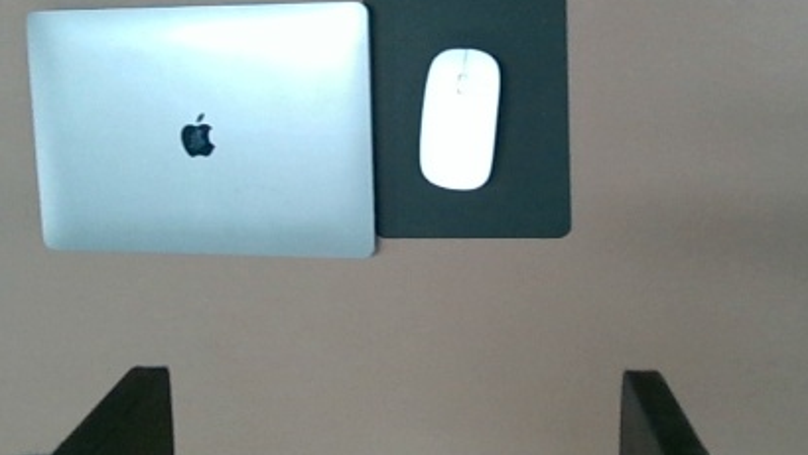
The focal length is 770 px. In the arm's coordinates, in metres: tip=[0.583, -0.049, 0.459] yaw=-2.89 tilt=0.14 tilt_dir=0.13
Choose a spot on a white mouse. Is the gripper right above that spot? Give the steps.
White mouse: at (462, 87)
Spot straight below the gripper: (509, 156)
Offset right in the image ~ -0.035 m
Offset up in the image ~ 0.057 m
Image right, in the arm's axes = (cos(yaw), sin(yaw)) = (cos(-2.89), sin(-2.89)) = (-0.969, -0.249)
Image up, in the arm's axes = (-sin(yaw), cos(yaw)) = (0.249, -0.969)
Move = offset right * image right + offset up * image up = -0.035 * (-0.969, -0.249) + 0.057 * (0.249, -0.969) = (0.048, -0.047) m
Goal = tip + move = (0.583, -0.049) + (0.048, -0.047) = (0.631, -0.096) m
Distance to move = sqrt(0.048**2 + (-0.047)**2) = 0.067 m
Lined up (within 0.02 m)? 0.067 >= 0.02, so no
